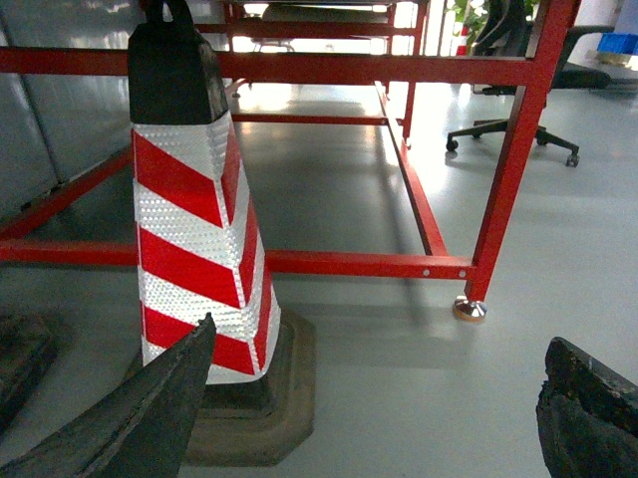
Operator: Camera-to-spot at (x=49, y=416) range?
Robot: 699 millimetres.
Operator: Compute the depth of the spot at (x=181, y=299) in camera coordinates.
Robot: 582 millimetres.
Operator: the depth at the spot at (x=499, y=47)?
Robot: 1676 millimetres.
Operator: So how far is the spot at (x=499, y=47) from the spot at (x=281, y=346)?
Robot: 1595 millimetres.
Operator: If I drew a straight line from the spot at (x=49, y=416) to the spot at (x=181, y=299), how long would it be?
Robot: 374 millimetres.
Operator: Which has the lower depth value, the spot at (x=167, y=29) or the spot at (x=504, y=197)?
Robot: The spot at (x=167, y=29).
